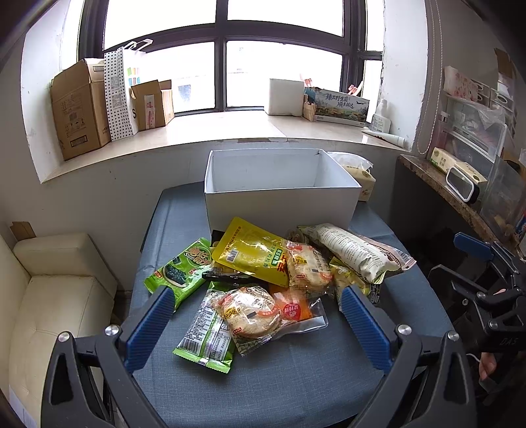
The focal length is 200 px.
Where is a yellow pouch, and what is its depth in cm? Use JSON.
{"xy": [247, 249], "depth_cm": 31.0}
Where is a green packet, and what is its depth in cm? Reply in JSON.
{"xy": [181, 274], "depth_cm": 31.4}
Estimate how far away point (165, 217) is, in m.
0.450
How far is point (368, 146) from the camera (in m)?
0.579
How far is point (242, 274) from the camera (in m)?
0.300
